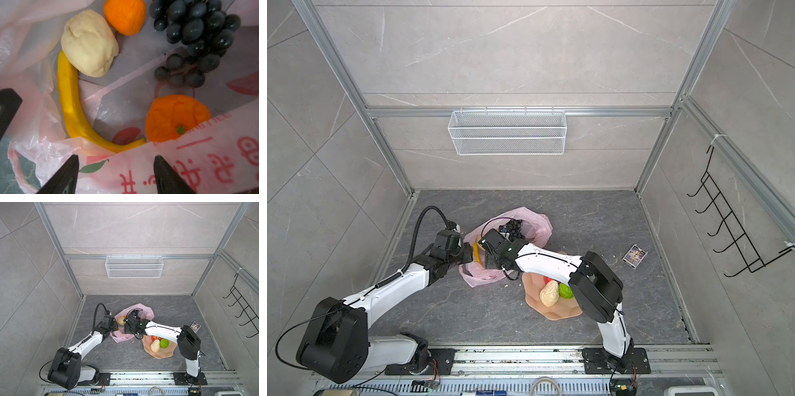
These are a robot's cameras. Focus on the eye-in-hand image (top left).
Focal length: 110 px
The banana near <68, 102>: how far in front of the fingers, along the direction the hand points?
Around 8.0 centimeters forward.

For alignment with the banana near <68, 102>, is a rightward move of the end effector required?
no

